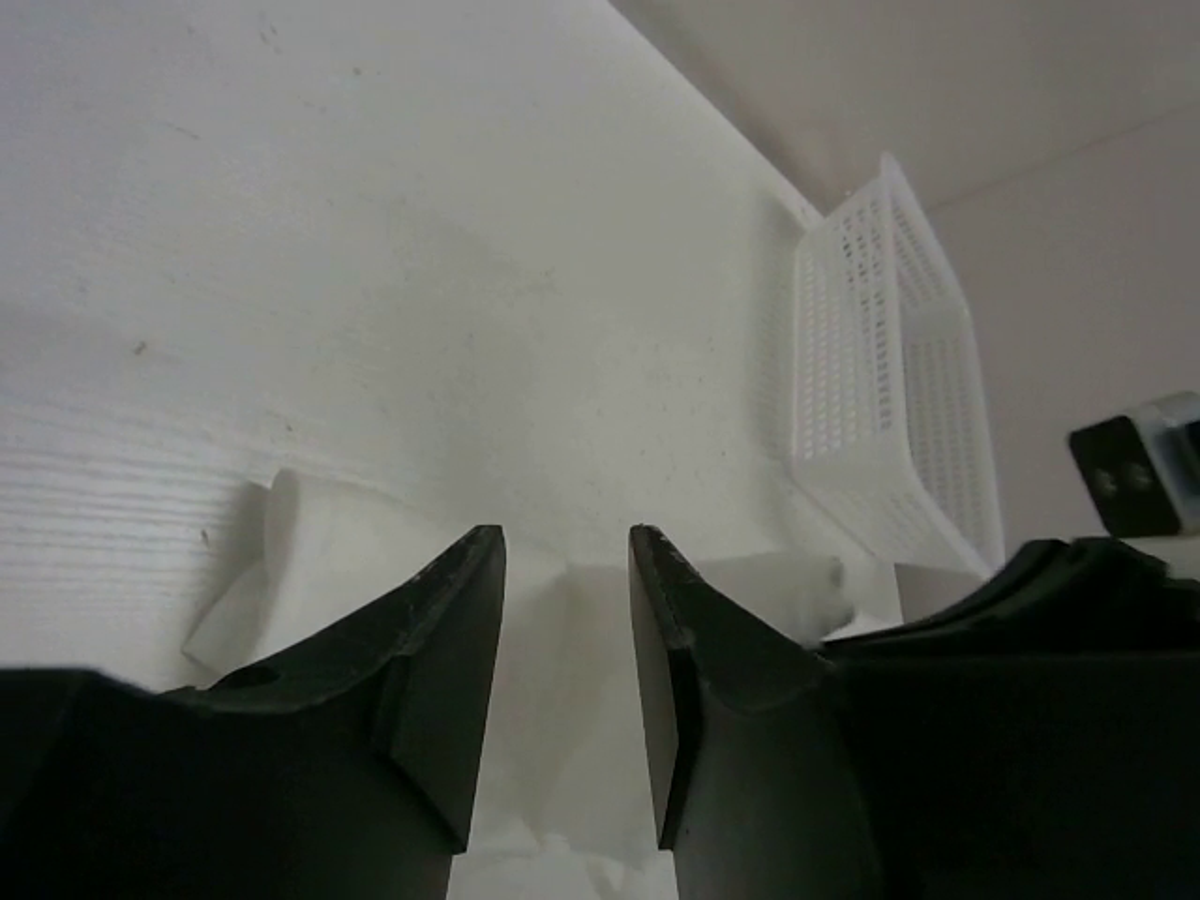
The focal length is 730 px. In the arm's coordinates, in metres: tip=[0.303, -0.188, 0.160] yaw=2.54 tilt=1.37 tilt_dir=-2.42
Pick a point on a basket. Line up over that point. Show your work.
Basket: at (889, 439)
Going straight down, the gripper lands at: (228, 618)
Error right in the image ≈ 0.391 m
Error up in the image ≈ 0.162 m
Image right, in the arm's axes = (cos(yaw), sin(yaw)) = (cos(2.54), sin(2.54)) = (-0.824, 0.566)
Image up, in the arm's axes = (-sin(yaw), cos(yaw)) = (-0.566, -0.824)
Move = error right × image right + error up × image up = 0.391 × (-0.824, 0.566) + 0.162 × (-0.566, -0.824) = (-0.414, 0.088) m
Target = tip + move = (0.303, -0.188) + (-0.414, 0.088) = (-0.111, -0.100) m
Distance to move = √((-0.414)² + 0.088²) = 0.423 m
Lined up already (within 0.02 m)? 0.423 ≥ 0.02, so no
